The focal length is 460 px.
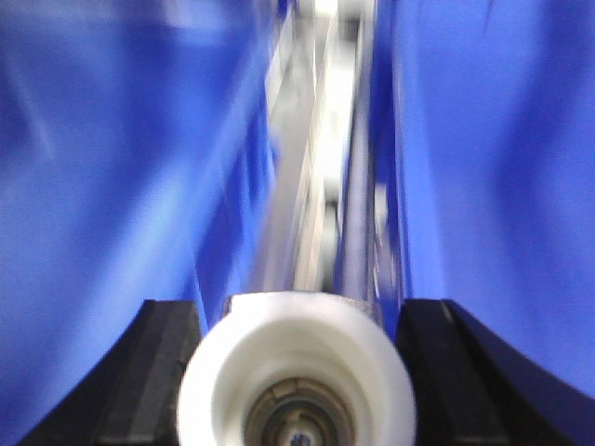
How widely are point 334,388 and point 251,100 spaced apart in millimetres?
336

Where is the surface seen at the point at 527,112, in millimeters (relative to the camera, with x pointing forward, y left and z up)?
(444, -220, 92)

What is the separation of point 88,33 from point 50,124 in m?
0.152

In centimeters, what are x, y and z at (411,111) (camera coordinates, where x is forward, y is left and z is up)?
(37.2, -9.2, 7.9)

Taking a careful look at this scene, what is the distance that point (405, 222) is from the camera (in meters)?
0.253

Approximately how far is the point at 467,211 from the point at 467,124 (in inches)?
3.52

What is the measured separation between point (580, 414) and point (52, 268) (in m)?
0.478

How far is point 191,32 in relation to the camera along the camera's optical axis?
437 mm

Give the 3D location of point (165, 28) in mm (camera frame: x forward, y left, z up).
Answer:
(437, 124, 170)

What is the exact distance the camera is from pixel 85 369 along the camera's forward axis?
13.61 inches

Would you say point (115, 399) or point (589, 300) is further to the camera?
point (589, 300)

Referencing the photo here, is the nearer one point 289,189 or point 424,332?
point 424,332

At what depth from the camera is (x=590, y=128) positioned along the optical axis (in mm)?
431

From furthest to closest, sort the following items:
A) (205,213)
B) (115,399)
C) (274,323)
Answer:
(205,213) → (274,323) → (115,399)

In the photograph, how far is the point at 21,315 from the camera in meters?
0.408

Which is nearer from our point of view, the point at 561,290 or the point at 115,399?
the point at 115,399

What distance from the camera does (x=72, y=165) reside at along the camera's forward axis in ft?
1.782

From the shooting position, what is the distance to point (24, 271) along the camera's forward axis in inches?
17.53

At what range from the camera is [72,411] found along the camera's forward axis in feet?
0.232

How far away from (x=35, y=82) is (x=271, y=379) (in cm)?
55.1

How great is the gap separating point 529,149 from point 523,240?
0.093 meters

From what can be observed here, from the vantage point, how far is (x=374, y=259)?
16.06 inches

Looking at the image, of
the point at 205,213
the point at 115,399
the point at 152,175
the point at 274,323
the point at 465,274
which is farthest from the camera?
the point at 152,175
